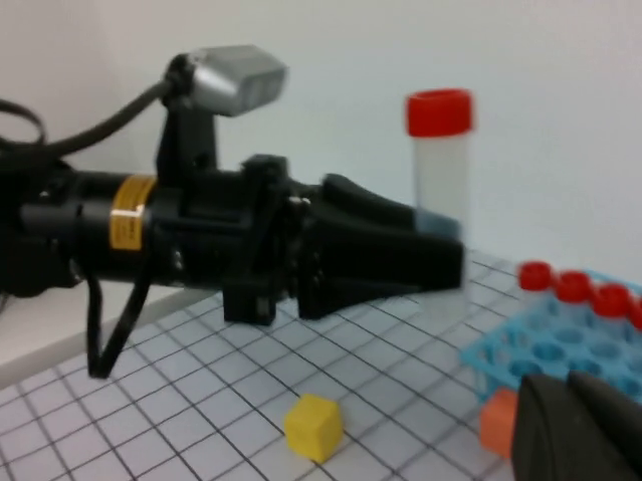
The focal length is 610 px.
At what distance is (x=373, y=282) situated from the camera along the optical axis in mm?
254

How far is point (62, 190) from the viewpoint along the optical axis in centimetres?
28.1

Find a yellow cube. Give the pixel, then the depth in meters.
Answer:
[313,428], 0.440 meters

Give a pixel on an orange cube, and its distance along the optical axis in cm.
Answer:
(498, 421), 43.3 cm

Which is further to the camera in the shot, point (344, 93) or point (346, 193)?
point (344, 93)

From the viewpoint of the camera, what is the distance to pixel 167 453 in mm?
485

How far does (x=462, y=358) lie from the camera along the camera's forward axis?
18.99 inches

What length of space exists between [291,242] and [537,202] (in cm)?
44.9

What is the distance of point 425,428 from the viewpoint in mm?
476

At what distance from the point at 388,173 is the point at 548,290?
33.6 centimetres

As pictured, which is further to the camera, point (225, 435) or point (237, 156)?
point (237, 156)

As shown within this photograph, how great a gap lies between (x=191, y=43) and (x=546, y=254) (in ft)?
2.334

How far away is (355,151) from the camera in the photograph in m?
0.837

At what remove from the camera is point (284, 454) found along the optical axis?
0.466 m

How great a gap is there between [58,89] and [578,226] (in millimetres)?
965

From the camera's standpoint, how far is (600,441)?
0.088 m

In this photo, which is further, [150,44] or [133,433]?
[150,44]

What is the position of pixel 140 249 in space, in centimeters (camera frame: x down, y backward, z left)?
(0.4, -27.6, 8.2)

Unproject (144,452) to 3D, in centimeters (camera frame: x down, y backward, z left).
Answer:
(17.2, -48.9, 14.3)
